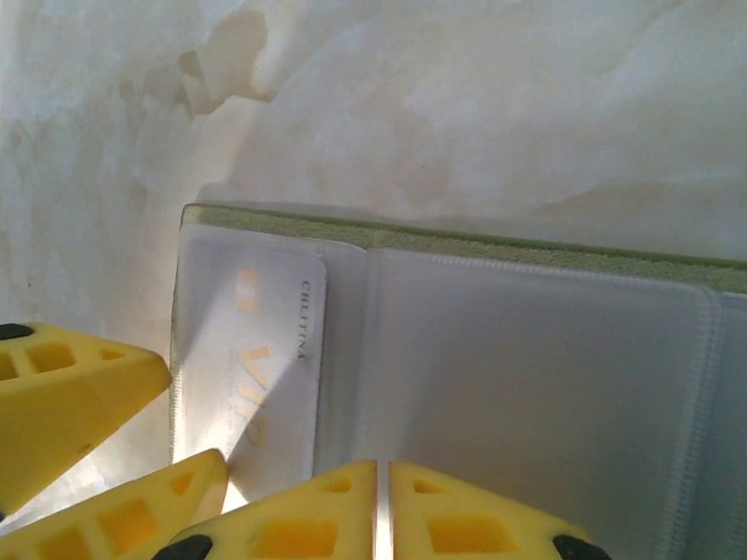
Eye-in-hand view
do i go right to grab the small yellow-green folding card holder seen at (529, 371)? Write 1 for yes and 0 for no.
1
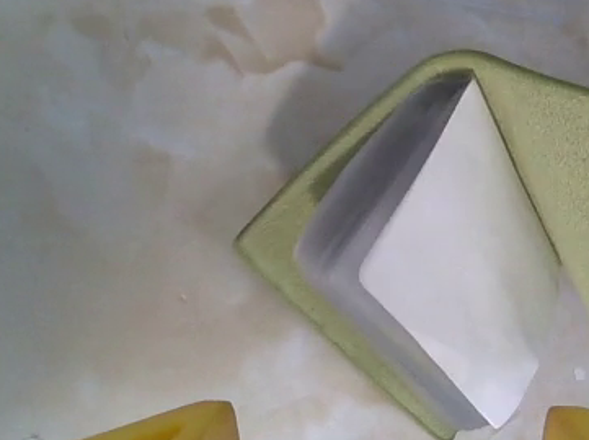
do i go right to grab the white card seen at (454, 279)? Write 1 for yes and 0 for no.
1
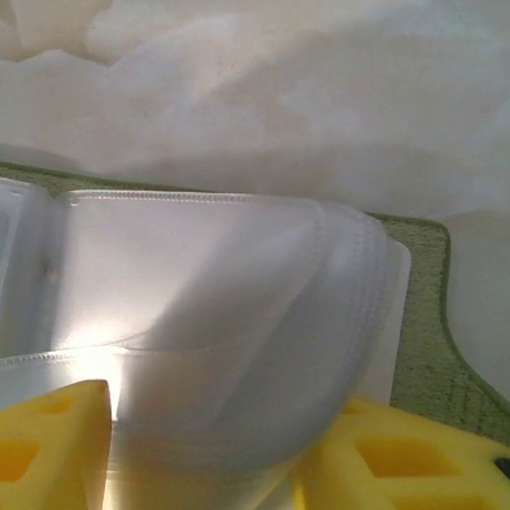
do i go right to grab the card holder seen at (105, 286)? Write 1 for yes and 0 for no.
0
